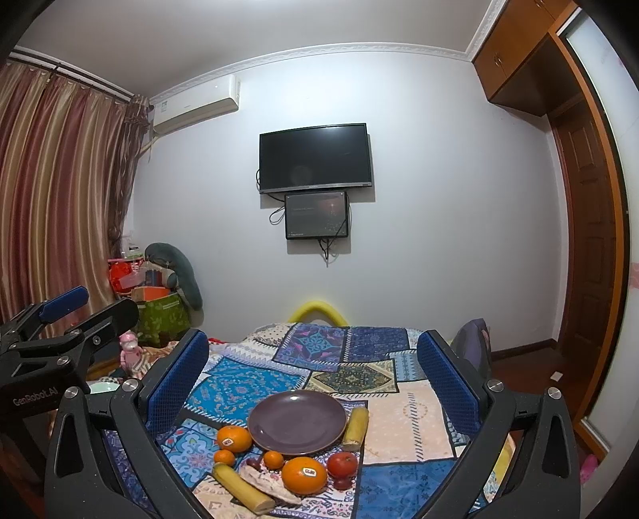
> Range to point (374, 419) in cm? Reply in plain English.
Point (374, 419) sits about 42 cm away.
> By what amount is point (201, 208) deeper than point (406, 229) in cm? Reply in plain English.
Approximately 23 cm.
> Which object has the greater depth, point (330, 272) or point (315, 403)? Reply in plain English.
Point (330, 272) is further away.
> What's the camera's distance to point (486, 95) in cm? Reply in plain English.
I'd say 124 cm.
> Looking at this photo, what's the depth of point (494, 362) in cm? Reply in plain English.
Around 141 cm.
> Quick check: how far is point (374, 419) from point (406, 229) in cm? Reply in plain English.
Around 129 cm.
